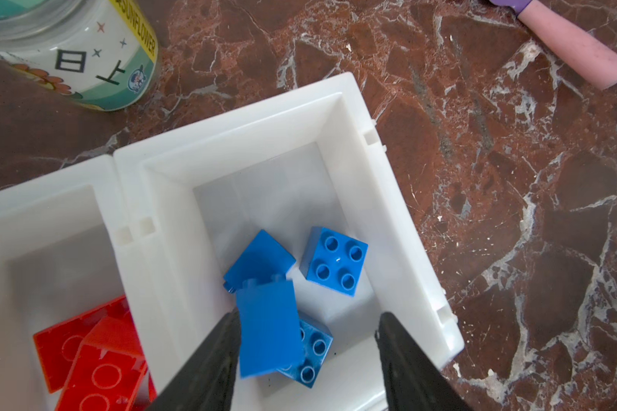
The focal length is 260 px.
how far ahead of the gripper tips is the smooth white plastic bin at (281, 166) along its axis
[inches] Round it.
The smooth white plastic bin at (281, 166): 5 inches.

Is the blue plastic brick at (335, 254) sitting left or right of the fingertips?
Right, I think.

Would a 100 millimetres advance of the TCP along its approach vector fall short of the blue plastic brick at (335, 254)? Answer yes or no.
No.

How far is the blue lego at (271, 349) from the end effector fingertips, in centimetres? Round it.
About 5 centimetres straight-line.

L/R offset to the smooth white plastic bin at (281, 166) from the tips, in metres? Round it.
0.02 metres to the left to line up with the smooth white plastic bin at (281, 166).

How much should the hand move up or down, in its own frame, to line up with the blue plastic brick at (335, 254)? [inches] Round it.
The TCP, moving up or down in the end effector's frame to center on the blue plastic brick at (335, 254), needs to go 1 inch down.

